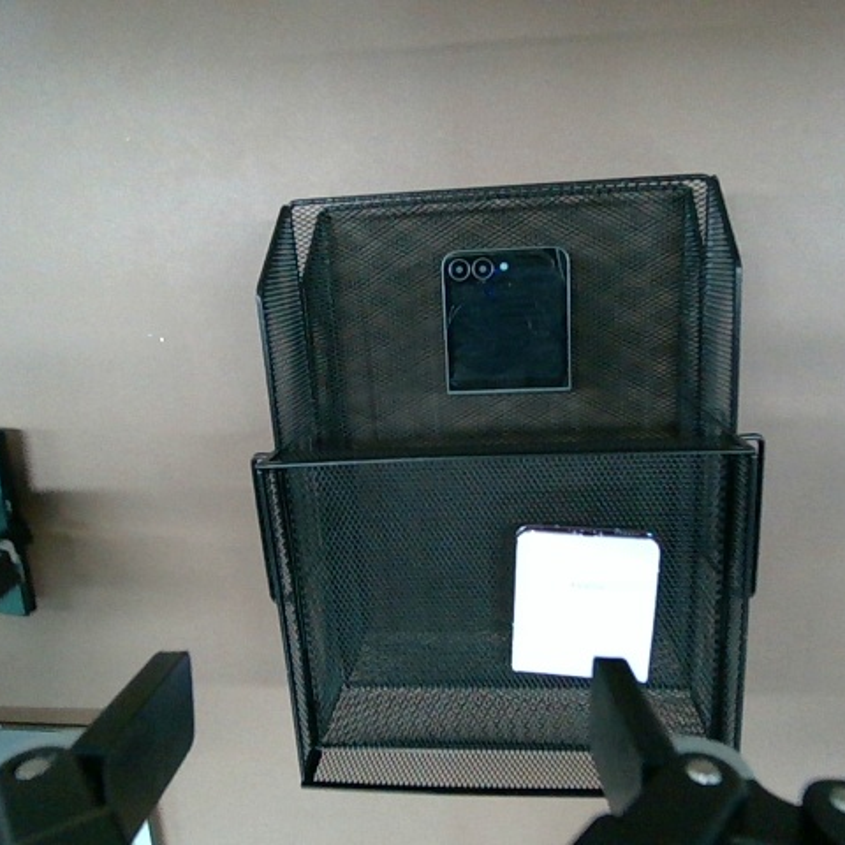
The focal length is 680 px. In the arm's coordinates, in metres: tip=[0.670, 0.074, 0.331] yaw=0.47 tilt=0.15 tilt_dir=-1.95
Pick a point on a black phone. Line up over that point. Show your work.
Black phone: at (506, 298)
Where the gripper would land: (474, 411)
Error right in the picture ~ 0.023 m
Error up in the picture ~ 0.080 m
Picture right, in the arm's axes = (cos(yaw), sin(yaw)) = (cos(0.47), sin(0.47)) = (0.892, 0.453)
Picture up, in the arm's axes = (-sin(yaw), cos(yaw)) = (-0.453, 0.892)
Move = error right * picture right + error up * picture up = 0.023 * (0.892, 0.453) + 0.080 * (-0.453, 0.892) = (-0.016, 0.082) m
Target = tip + move = (0.670, 0.074) + (-0.016, 0.082) = (0.654, 0.156) m
Length of the move = sqrt((-0.016)**2 + 0.082**2) = 0.084 m
Lined up already (within 0.02 m)? 0.084 >= 0.02, so no
